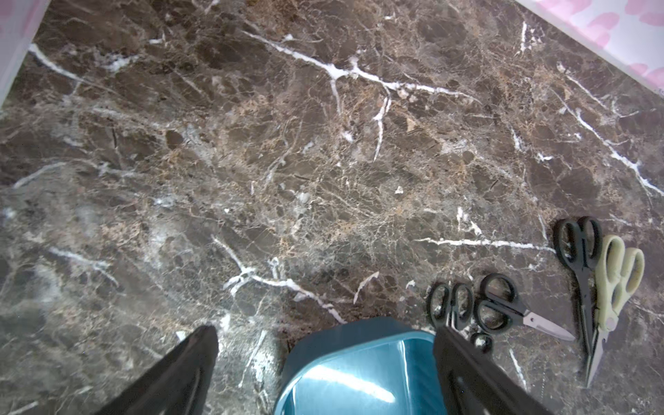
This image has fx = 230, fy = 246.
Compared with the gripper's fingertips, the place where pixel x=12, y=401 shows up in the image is lower.
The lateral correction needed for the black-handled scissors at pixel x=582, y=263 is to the right.
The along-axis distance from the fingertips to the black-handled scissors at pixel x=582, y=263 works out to 18.1 centimeters.
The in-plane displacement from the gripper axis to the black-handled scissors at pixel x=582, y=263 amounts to 34.2 centimeters right and 11.3 centimeters down.
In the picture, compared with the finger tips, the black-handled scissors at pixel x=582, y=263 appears higher.
